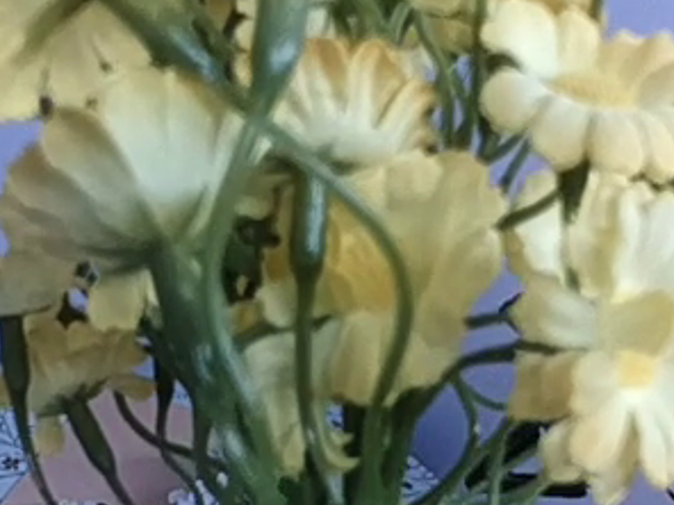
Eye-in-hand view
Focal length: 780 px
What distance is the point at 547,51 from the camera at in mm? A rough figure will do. That's 84 millimeters.
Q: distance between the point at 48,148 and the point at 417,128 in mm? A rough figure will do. Roughly 35 millimeters.
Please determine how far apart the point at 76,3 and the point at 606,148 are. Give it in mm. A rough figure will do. About 55 millimeters.
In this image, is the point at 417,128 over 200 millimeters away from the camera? No
